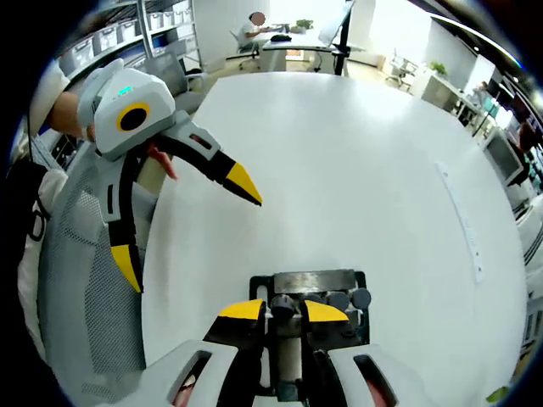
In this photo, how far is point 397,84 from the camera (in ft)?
8.416

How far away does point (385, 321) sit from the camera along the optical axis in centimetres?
17.0

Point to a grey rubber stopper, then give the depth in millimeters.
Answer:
(284,306), 123 millimeters

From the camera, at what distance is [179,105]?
3.453ft

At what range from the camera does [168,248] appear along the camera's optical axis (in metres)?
0.215

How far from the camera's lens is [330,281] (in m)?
0.158

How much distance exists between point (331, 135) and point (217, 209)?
0.250m

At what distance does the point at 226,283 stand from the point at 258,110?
14.07 inches

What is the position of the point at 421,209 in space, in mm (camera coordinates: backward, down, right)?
(-243, -13, 244)

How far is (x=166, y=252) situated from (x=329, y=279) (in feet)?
0.697

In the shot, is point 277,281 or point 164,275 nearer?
point 277,281

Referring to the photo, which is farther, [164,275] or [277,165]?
[277,165]

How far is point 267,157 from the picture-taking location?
0.286m

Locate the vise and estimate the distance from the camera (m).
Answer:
[352, 278], 0.159 m

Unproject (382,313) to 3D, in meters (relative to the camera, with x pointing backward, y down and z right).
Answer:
(-0.176, 0.121, 0.127)

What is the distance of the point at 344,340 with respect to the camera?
60 mm

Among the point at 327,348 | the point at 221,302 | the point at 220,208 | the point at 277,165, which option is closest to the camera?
the point at 327,348

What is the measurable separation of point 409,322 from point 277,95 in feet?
1.783

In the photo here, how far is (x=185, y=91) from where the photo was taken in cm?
119.3
